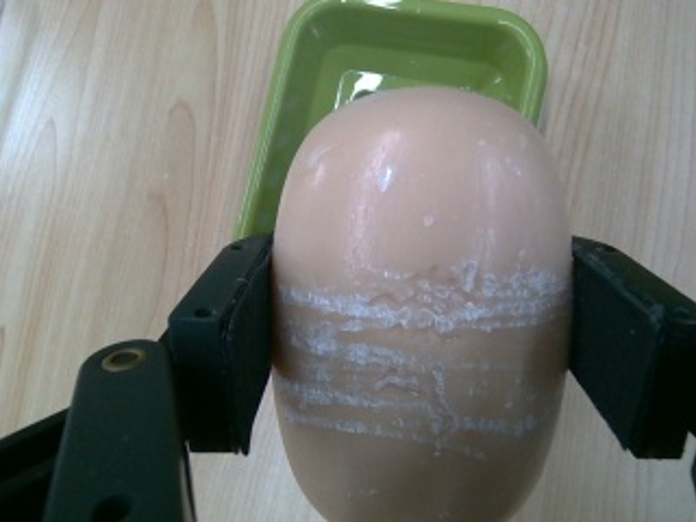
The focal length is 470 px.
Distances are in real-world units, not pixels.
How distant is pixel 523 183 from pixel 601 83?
133 mm

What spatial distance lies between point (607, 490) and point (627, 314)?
0.131 metres

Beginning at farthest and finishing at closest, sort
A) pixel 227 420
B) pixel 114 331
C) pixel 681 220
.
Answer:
pixel 114 331 → pixel 681 220 → pixel 227 420

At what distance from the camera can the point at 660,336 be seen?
0.065 m

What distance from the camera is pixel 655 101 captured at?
0.574 ft

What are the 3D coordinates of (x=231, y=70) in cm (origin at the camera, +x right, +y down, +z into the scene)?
(-5.2, -8.5, 21.4)

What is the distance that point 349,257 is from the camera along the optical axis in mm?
79

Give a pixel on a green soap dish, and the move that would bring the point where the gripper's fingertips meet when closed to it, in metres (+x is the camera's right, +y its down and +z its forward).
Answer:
[418, 42], offset (0.012, -0.083, 0.063)

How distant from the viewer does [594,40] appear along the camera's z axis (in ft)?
0.595

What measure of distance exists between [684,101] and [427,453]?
0.575 feet

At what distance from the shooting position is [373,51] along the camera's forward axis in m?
0.185

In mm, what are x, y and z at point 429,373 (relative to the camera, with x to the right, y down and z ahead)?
(13, 18, 77)

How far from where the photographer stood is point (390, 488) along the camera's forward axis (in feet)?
0.267

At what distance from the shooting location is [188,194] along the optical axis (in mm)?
213

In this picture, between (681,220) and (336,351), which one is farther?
(681,220)

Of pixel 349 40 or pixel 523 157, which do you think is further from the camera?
pixel 349 40

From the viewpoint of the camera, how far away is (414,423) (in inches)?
3.08

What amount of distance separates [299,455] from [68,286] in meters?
0.180
